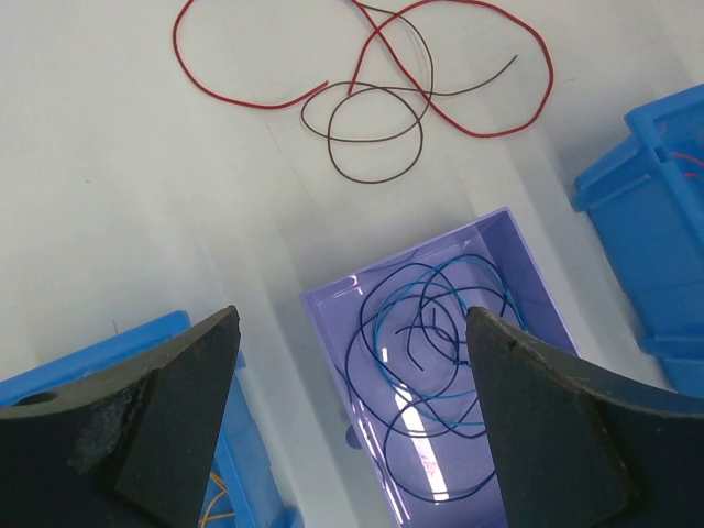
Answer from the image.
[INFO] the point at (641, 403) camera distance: 3 inches.
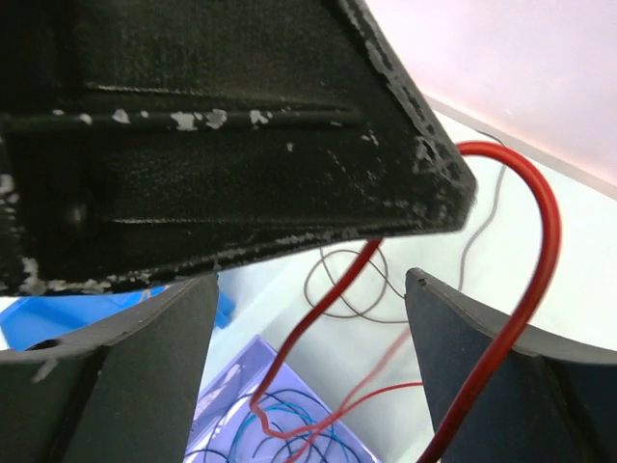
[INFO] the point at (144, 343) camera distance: 3 inches.
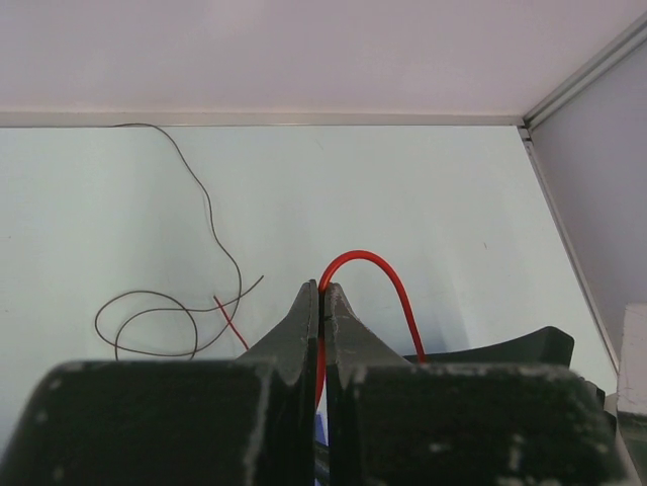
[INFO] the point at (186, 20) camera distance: 18 inches.
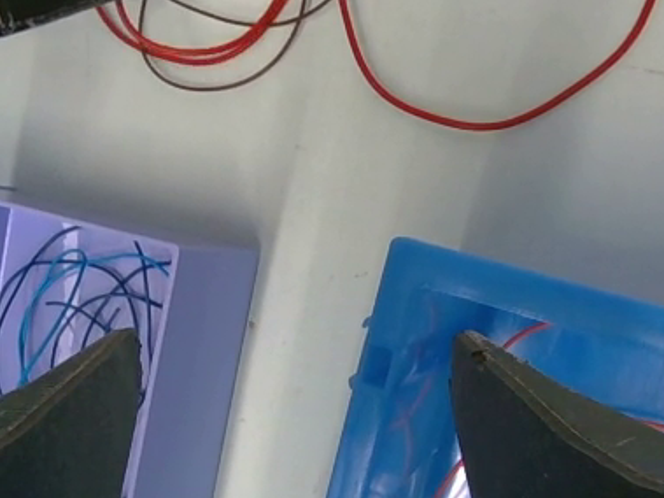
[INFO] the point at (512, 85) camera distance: 11 inches.
